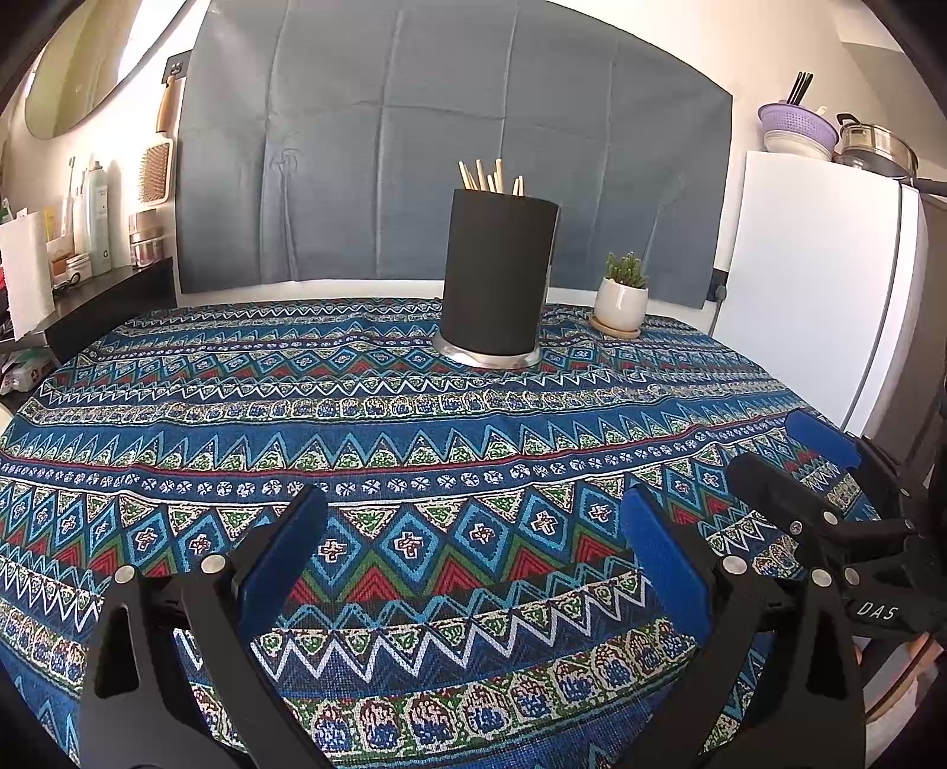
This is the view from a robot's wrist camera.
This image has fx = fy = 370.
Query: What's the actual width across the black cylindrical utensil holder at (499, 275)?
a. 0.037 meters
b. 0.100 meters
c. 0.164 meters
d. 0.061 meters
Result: b. 0.100 meters
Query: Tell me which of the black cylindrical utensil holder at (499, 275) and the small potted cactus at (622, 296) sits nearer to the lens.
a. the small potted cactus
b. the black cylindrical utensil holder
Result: b. the black cylindrical utensil holder
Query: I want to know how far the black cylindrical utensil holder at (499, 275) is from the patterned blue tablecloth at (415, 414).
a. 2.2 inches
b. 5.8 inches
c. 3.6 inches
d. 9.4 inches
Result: b. 5.8 inches
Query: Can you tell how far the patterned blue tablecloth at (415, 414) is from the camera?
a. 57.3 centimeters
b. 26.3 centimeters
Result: b. 26.3 centimeters
